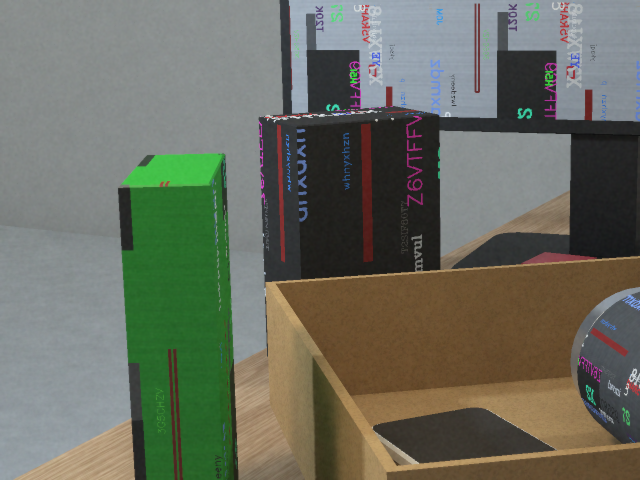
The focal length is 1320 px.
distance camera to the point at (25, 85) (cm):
464
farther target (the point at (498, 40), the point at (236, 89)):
point at (236, 89)
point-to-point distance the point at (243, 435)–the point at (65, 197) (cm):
402
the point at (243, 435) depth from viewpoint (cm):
73
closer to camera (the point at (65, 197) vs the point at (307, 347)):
point at (307, 347)
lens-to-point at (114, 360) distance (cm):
314
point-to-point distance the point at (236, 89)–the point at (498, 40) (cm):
314
